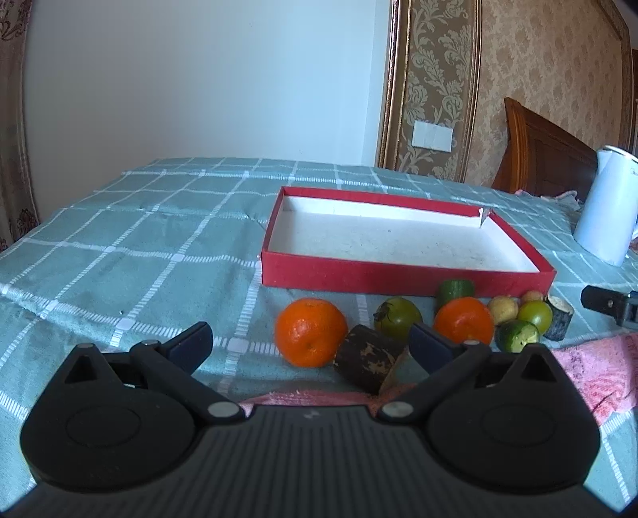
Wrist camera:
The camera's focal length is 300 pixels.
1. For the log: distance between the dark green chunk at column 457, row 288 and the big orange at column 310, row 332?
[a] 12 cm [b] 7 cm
[a] 12 cm
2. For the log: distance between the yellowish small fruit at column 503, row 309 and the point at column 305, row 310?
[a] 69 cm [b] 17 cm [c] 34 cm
[b] 17 cm
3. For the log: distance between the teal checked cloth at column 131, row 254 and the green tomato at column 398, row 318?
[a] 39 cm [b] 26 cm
[b] 26 cm
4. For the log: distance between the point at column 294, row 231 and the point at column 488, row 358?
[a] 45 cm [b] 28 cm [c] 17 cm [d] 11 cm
[b] 28 cm
